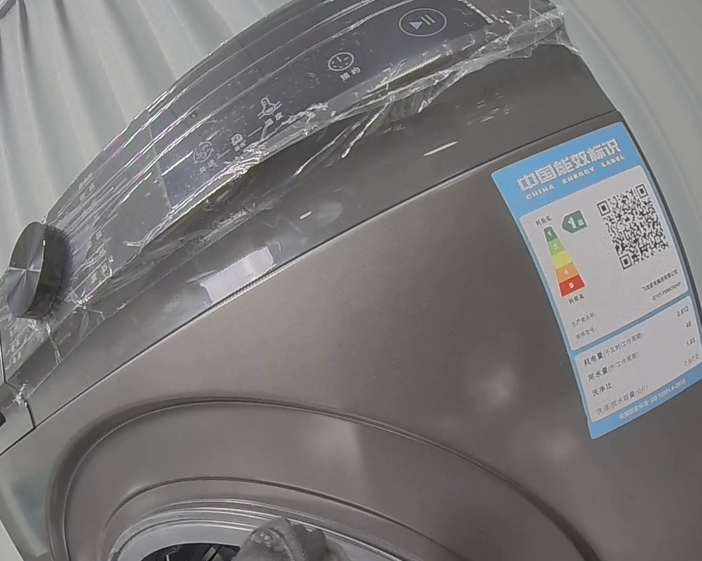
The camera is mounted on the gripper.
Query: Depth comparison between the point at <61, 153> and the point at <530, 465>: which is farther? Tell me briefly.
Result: The point at <61, 153>.
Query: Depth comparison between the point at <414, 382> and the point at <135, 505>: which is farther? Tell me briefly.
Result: The point at <135, 505>.
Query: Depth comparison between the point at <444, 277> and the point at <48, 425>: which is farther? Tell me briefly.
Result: The point at <48, 425>.
